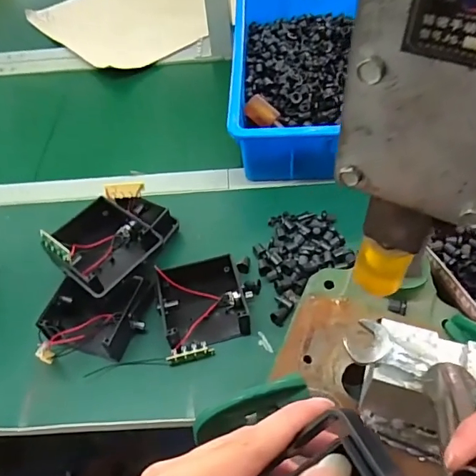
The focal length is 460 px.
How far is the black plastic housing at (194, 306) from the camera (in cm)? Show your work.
Opposite edges: (161, 314), (243, 293)
Real span ≈ 9.1 cm
Apparent span = √((243 - 161)² + (314 - 293)²) = 85 px
Depth = focal length · real span / apparent span = 460 · 9.1 / 85 = 49.2 cm
